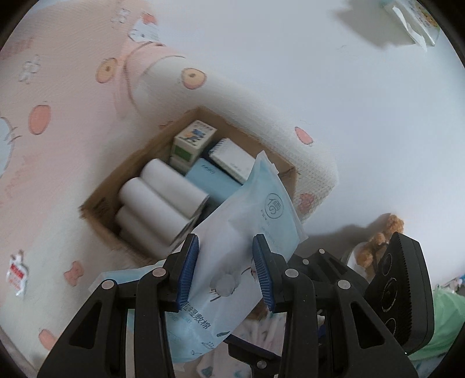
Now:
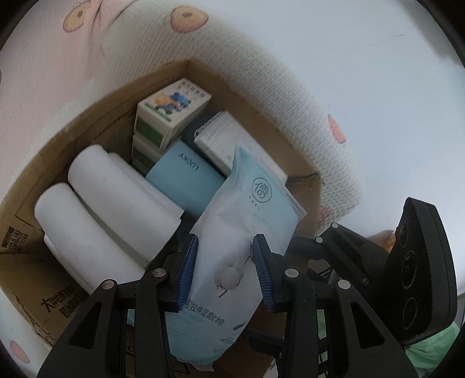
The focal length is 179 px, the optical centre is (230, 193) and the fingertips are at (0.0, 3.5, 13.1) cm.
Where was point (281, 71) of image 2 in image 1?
[259, 107]
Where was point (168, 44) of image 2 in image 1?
[183, 97]
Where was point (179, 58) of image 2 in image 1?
[192, 106]
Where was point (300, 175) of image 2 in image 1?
[282, 171]
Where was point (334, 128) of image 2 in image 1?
[301, 134]
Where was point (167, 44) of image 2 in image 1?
[183, 97]
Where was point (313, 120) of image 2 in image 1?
[282, 133]
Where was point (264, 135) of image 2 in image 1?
[253, 148]
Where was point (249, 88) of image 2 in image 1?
[239, 121]
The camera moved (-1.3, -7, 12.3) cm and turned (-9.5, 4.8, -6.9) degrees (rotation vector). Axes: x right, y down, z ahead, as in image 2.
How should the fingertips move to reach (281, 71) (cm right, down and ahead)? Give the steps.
Match in image 1: (259, 107)
Lens distortion: too large to triangulate
Depth by eye ~ 18.7 cm
Right of the camera ~ 6.6 cm
Down from the camera ~ -15.7 cm
Offset = (right, down, depth) - fingertips = (6.6, -15.7, 18.7) - (0.0, 3.5, 13.1) = (6.6, -19.2, 5.6) cm
Between the fingers? no
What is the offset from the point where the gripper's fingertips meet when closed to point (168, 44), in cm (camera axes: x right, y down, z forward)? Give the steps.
Match in image 1: (183, 97)
Lens distortion: too large to triangulate
Depth by eye ~ 17.5 cm
Right of the camera ~ -8.6 cm
Down from the camera ~ -20.8 cm
Offset = (right, down, depth) - fingertips = (-8.6, -20.8, 17.5) - (0.0, 3.5, 13.1) = (-8.6, -24.3, 4.4) cm
Between the fingers? no
